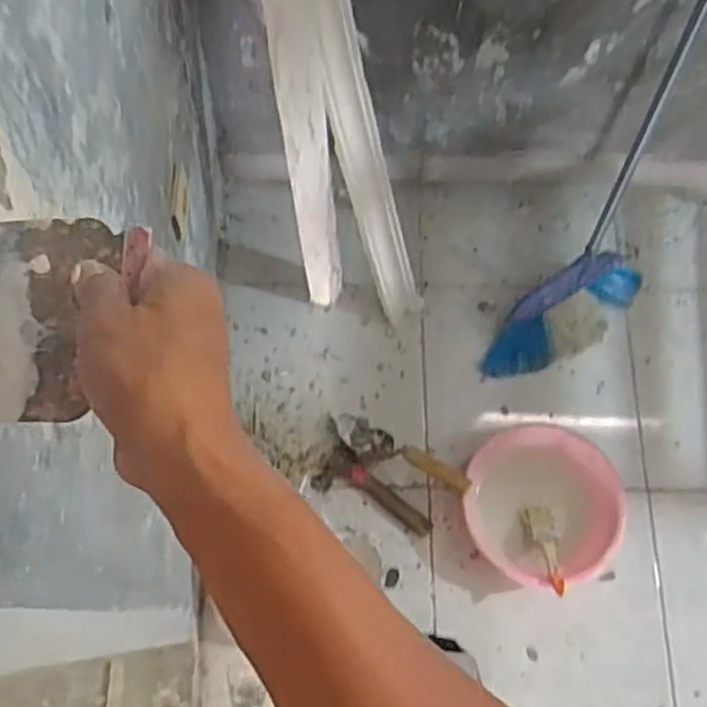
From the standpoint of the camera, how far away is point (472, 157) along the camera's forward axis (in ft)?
4.942

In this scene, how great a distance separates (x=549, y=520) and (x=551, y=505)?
0.254 feet

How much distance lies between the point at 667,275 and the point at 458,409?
504 mm

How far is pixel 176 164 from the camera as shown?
1.003 meters

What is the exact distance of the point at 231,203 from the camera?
5.118 ft

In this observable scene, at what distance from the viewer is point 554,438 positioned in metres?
1.431

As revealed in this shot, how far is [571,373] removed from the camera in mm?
1478

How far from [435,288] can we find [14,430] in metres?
1.147

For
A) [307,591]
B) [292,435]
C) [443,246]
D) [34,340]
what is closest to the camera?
[307,591]

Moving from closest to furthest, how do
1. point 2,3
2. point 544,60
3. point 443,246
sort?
point 2,3 → point 544,60 → point 443,246

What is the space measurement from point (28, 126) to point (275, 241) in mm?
1043

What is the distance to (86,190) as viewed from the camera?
59.7 cm

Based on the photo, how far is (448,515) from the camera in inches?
55.07

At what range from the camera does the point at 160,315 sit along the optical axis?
32.0 cm

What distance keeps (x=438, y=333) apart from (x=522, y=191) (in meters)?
0.357

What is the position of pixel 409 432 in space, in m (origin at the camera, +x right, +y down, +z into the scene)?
(0.106, 0.152, 1.455)

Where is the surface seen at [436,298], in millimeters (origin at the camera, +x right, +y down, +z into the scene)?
(162, -107, 1522)

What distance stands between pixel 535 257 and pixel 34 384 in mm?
1313

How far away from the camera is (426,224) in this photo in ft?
5.217

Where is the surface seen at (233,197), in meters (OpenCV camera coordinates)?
(-0.244, -0.315, 1.555)

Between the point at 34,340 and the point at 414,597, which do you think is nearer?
the point at 34,340

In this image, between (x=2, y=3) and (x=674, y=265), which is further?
(x=674, y=265)

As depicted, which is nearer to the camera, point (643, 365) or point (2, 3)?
point (2, 3)
